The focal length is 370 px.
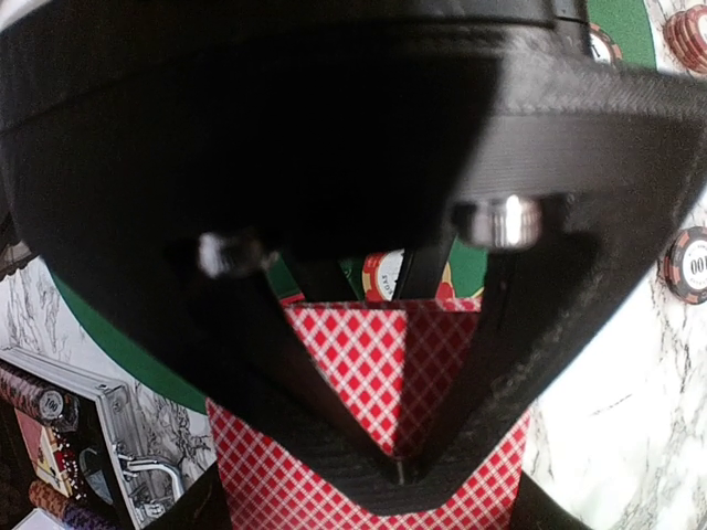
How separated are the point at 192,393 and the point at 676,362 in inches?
11.60

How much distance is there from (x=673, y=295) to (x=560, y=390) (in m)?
0.082

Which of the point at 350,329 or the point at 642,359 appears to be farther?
the point at 642,359

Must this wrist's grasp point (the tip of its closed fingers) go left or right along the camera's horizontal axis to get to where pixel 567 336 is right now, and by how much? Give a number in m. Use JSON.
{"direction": "right", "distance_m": 0.023}

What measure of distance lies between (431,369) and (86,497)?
1.284ft

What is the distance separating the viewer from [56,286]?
239 millimetres

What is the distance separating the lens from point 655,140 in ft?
0.081

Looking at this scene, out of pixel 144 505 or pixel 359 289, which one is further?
pixel 144 505

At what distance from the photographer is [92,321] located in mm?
232

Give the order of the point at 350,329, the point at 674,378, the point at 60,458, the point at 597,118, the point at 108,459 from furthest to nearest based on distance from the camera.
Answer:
1. the point at 60,458
2. the point at 108,459
3. the point at 674,378
4. the point at 350,329
5. the point at 597,118

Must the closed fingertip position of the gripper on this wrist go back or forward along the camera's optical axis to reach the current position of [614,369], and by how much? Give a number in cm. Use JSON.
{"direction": "forward", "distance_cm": 7.0}

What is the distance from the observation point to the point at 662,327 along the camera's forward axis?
0.507 ft

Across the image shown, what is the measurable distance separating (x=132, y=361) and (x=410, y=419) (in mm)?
238

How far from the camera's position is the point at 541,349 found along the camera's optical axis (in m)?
0.039

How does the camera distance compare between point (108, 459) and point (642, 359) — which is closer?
point (642, 359)

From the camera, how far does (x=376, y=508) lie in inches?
2.39

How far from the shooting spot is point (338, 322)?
6.5cm

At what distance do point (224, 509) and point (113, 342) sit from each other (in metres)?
0.218

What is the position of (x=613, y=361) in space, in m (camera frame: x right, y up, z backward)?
(0.134, -0.047, -0.163)

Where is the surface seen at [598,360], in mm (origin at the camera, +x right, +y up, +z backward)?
(125, -46, -165)

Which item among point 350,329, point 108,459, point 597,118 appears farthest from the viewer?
point 108,459

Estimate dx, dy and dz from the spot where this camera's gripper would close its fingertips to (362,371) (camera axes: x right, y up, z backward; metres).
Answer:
(-0.001, 0.036, 0.028)

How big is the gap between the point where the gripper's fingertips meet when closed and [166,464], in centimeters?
21.0

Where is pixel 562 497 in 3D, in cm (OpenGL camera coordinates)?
(12.3, -13.7, -17.6)

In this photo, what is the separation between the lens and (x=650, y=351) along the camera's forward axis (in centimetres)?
15.7

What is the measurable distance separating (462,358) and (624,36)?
203mm

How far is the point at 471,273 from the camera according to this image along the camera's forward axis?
0.172m
